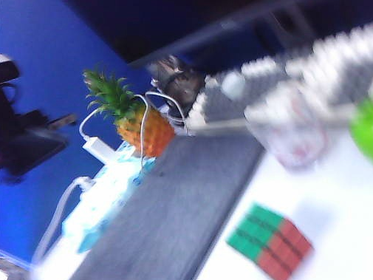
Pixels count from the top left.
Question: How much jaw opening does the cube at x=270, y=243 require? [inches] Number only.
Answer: 2.1

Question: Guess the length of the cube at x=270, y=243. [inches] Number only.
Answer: 3.0

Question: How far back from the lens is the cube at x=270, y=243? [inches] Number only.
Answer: 12.8

